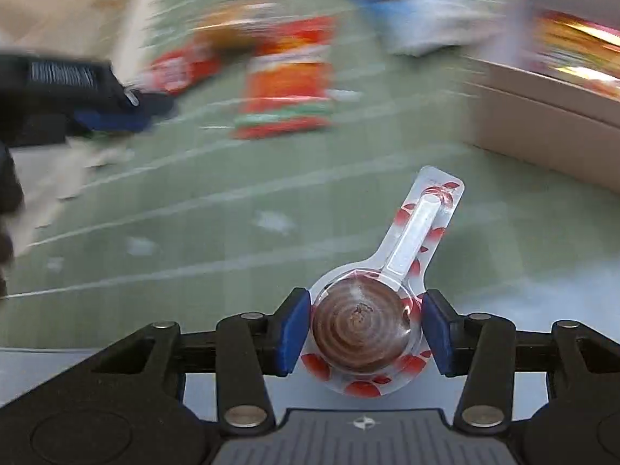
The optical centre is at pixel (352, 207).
Q: Provide the 3D position vector of the brown swirl lollipop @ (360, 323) in the camera's frame, axes x forward, y left, z up, in cm.
A: (12.9, 0.1, -4.0)
